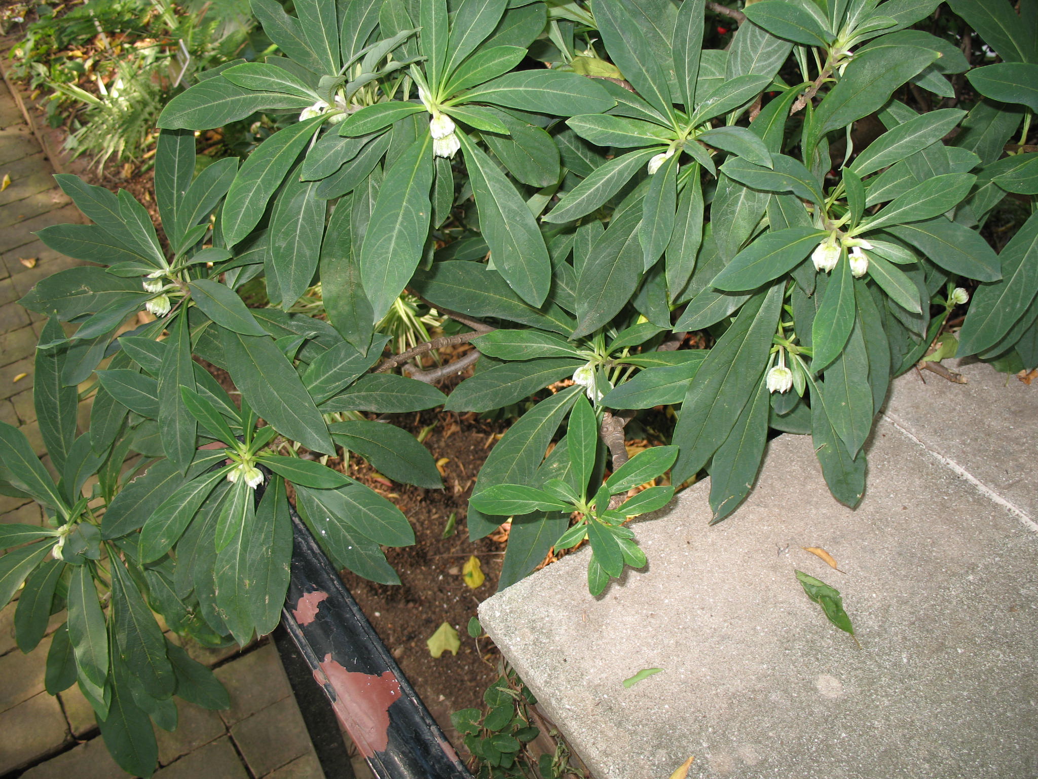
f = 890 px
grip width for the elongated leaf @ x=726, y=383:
1.7 inches
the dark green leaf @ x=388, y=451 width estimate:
1.5 inches
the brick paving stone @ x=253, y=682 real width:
3.8 inches
